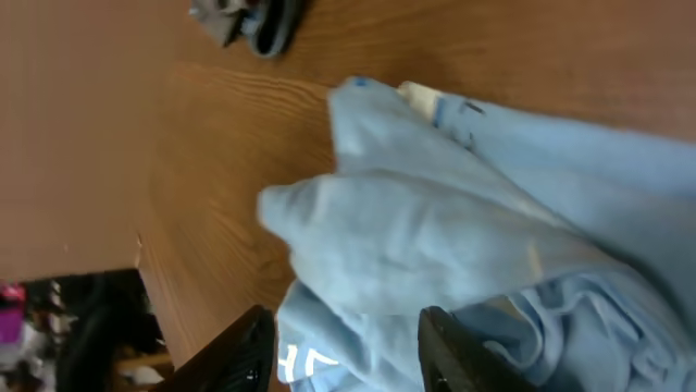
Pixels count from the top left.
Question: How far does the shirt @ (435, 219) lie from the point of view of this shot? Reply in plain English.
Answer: The z-distance from the camera to the shirt @ (435, 219) is 5.1 in.

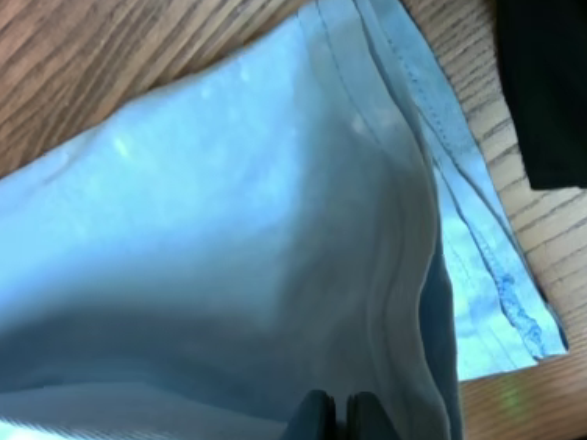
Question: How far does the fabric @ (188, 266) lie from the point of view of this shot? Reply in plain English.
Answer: The z-distance from the camera to the fabric @ (188, 266) is 7.9 in.

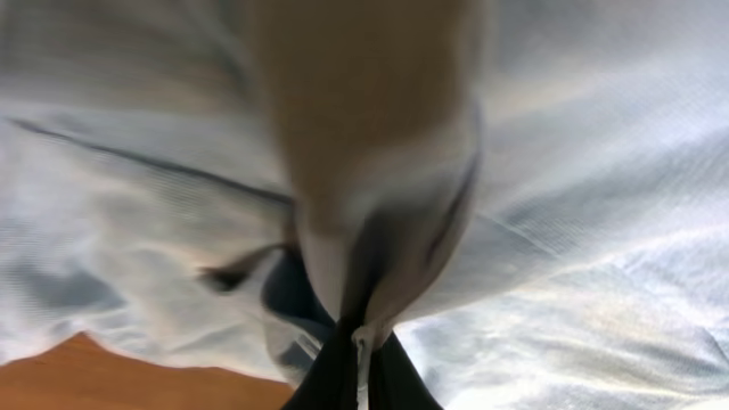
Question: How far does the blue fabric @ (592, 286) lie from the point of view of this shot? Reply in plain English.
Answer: The z-distance from the camera to the blue fabric @ (592, 286) is 4.3 in.

